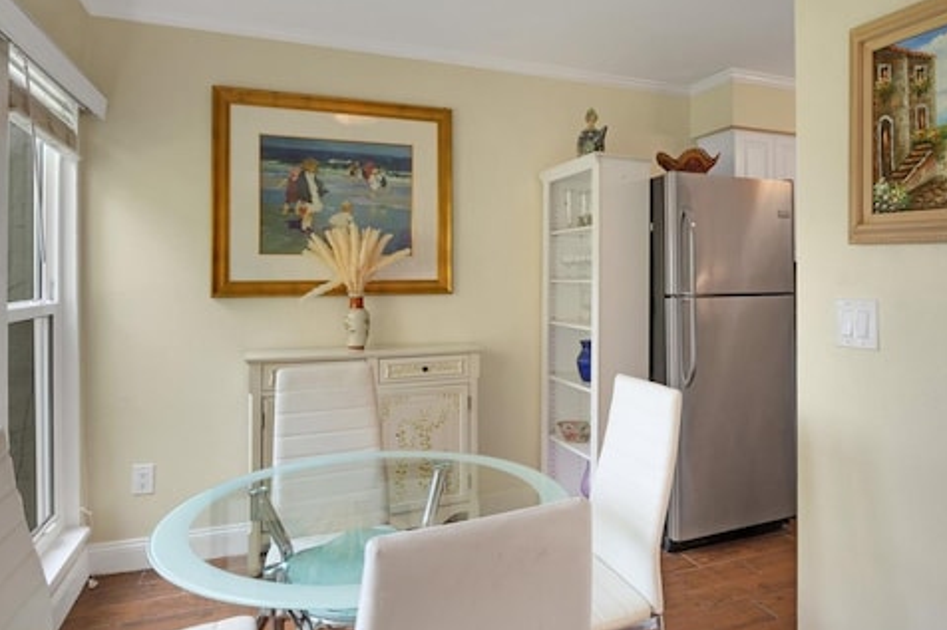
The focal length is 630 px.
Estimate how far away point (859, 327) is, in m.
1.67
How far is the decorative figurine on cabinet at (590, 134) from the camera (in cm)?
331.1
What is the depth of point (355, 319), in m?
2.96
